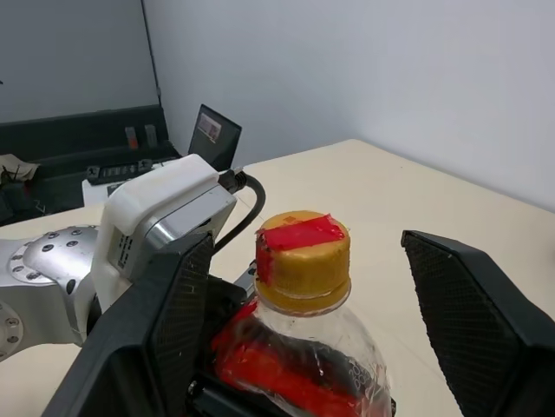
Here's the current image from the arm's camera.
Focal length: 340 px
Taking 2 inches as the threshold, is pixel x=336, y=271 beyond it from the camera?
Yes.
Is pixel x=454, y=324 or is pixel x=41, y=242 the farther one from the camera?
pixel x=41, y=242
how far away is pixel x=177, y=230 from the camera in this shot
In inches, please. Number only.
4.4
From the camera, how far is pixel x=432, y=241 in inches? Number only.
3.5
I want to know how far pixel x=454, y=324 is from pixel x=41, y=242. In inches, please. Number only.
8.5
